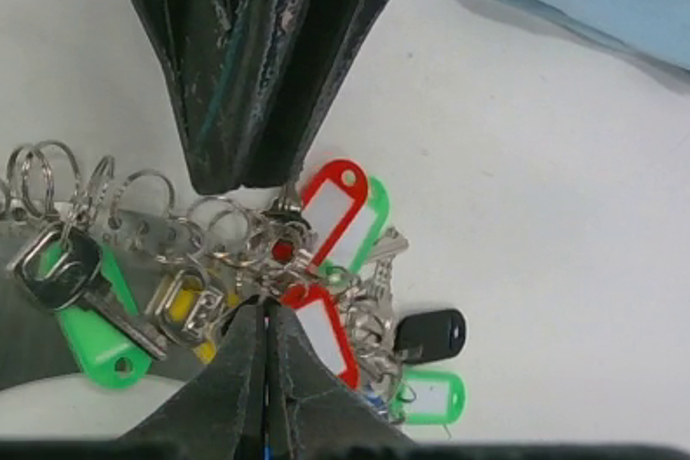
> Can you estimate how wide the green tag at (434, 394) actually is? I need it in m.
0.023 meters
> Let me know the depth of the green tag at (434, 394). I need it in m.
0.293 meters
